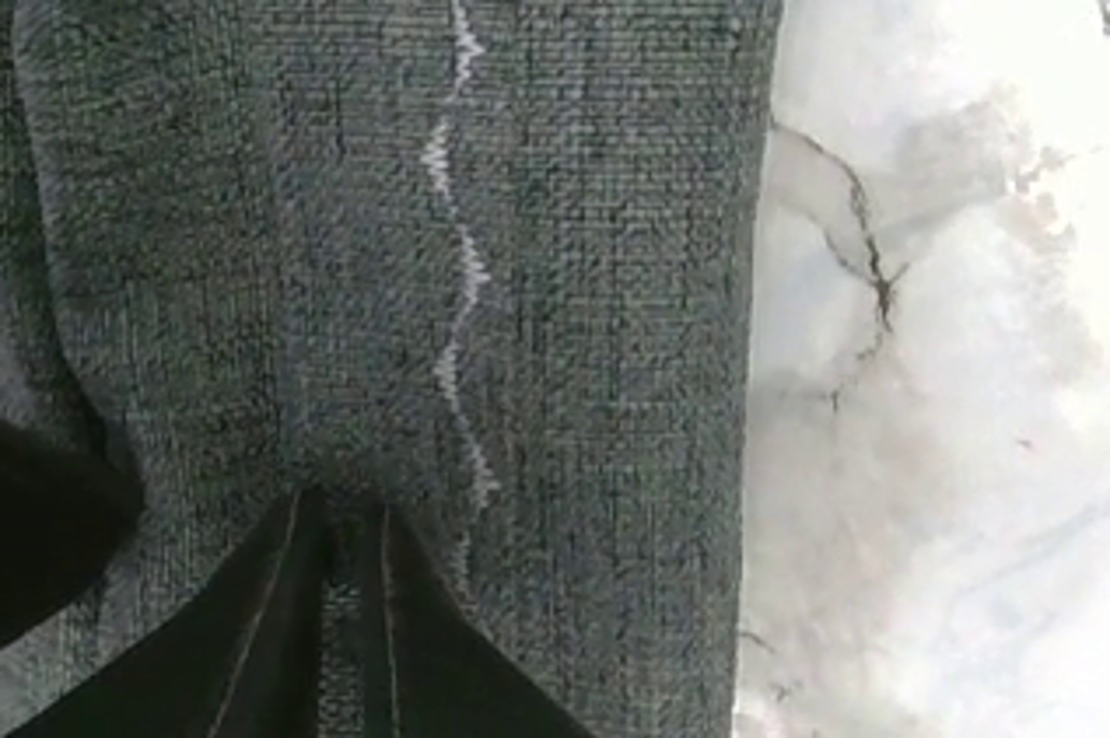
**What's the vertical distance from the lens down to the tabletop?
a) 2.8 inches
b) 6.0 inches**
b

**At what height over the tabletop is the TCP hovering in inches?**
0.7 inches

